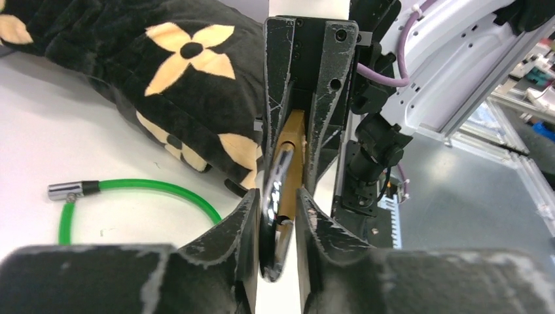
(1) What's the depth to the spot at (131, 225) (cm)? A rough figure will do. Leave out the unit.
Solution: 39
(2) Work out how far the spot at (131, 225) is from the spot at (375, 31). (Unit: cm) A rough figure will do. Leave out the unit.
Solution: 39
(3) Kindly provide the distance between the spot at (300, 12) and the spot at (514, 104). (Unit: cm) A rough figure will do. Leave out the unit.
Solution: 127
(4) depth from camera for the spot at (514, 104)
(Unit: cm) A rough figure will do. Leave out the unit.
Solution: 110
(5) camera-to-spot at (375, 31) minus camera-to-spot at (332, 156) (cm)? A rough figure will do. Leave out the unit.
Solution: 5
